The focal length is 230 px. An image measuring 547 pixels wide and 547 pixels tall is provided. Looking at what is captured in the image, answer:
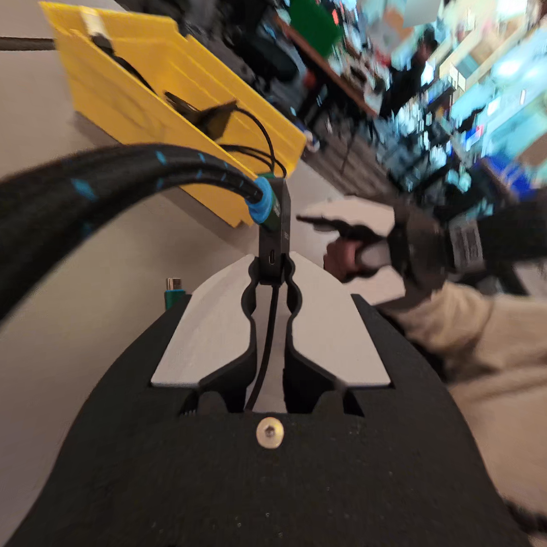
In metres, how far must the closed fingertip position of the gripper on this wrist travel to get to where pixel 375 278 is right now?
0.097

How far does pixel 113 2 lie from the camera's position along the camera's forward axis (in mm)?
499

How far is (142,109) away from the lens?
0.882 ft

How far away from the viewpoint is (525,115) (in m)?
3.107

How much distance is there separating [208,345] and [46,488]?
0.041m

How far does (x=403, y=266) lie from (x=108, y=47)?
0.399 m

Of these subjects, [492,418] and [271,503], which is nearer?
[271,503]

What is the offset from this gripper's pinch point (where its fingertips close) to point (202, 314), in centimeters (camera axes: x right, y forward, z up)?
(-2.5, -5.8, -2.5)

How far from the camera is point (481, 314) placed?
34.3cm

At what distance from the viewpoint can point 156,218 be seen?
0.294 metres

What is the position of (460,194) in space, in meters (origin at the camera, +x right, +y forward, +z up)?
(2.145, 2.628, 0.905)

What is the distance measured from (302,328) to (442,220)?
336.0 centimetres

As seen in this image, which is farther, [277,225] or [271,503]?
[277,225]

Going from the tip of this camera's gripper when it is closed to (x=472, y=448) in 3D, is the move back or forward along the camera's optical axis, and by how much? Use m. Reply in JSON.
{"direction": "back", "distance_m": 0.093}

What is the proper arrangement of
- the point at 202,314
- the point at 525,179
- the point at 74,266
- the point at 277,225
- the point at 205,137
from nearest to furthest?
1. the point at 202,314
2. the point at 277,225
3. the point at 74,266
4. the point at 205,137
5. the point at 525,179

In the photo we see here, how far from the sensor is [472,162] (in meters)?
2.345

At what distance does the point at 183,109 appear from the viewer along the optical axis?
0.393 metres

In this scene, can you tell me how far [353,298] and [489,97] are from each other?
5.600 m

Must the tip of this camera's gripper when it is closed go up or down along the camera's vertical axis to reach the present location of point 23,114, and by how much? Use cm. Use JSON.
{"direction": "up", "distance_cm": 17.8}

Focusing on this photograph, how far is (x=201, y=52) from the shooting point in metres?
0.382

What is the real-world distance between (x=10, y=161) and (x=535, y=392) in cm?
63.2

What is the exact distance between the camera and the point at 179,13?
7.621ft

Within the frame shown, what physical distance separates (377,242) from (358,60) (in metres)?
2.728

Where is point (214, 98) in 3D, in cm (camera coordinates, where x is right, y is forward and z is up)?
(-10.7, 41.6, 31.7)

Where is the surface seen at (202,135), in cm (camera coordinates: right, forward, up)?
(-8.1, 26.1, 15.7)

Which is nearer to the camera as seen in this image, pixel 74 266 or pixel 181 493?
pixel 181 493

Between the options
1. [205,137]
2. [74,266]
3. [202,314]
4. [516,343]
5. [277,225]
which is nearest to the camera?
[202,314]
